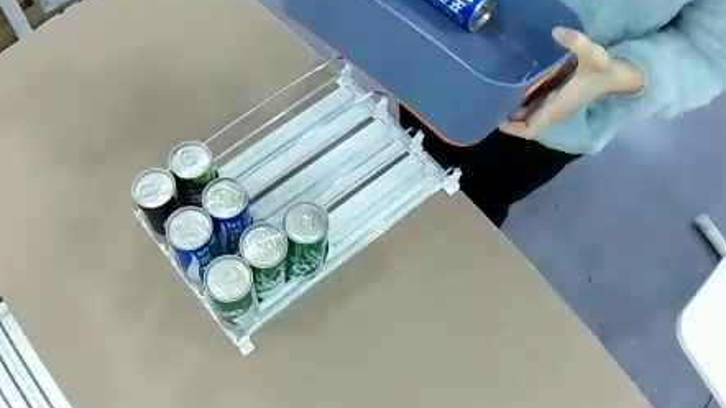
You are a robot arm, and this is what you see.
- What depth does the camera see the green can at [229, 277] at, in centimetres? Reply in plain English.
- The green can at [229, 277] appears at a camera distance of 61.9 cm.
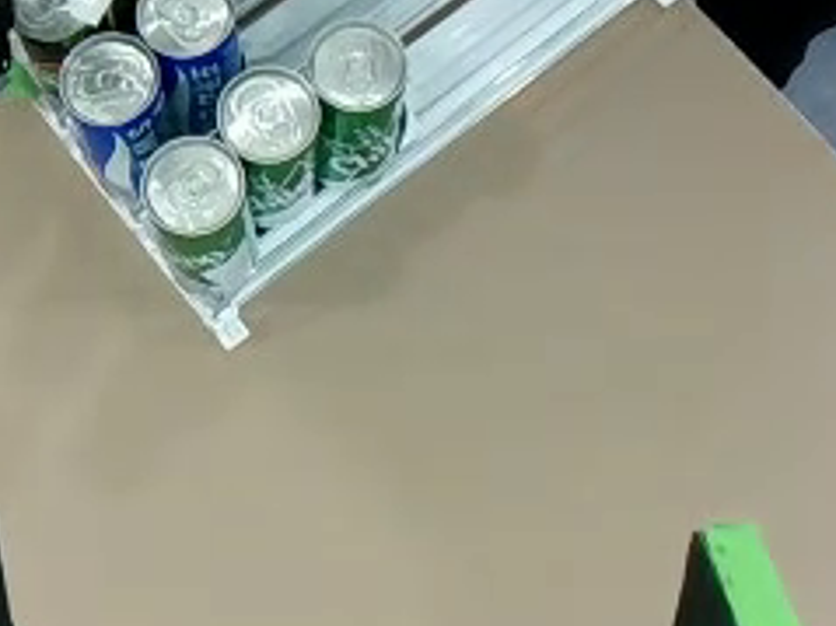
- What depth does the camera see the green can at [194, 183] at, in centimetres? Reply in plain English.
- The green can at [194, 183] appears at a camera distance of 61.8 cm.
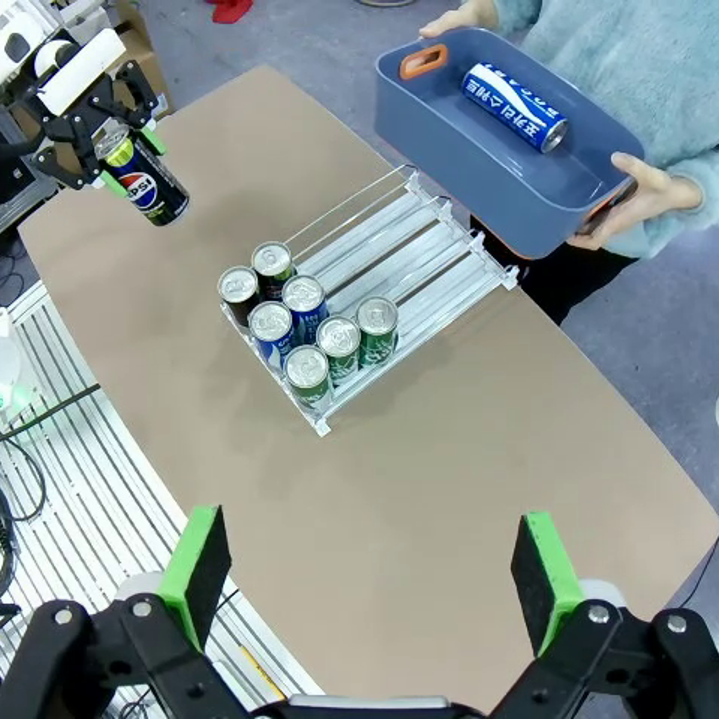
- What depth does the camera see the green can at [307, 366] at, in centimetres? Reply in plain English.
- The green can at [307, 366] appears at a camera distance of 61.8 cm.
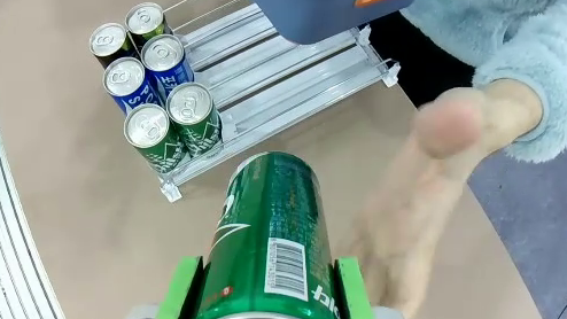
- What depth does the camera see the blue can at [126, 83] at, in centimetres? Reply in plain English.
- The blue can at [126, 83] appears at a camera distance of 45.6 cm.
